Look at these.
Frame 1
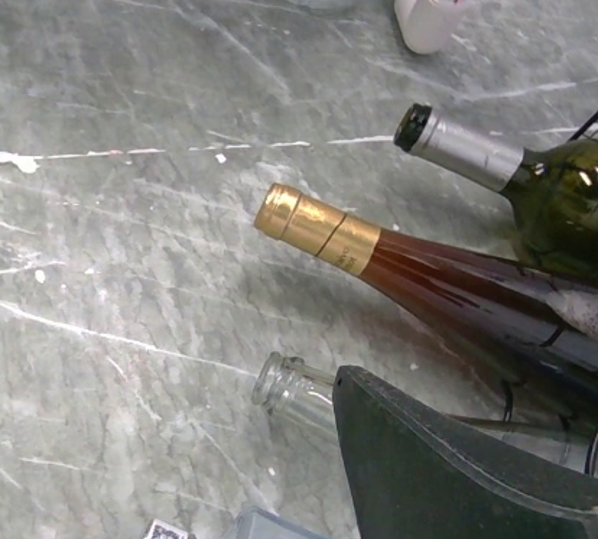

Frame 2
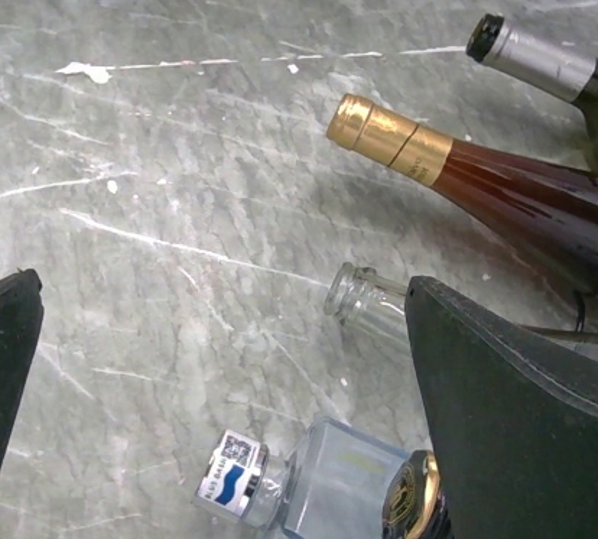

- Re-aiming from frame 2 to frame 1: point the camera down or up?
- up
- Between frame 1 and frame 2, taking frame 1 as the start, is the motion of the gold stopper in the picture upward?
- yes
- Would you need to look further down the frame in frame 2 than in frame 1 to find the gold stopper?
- no
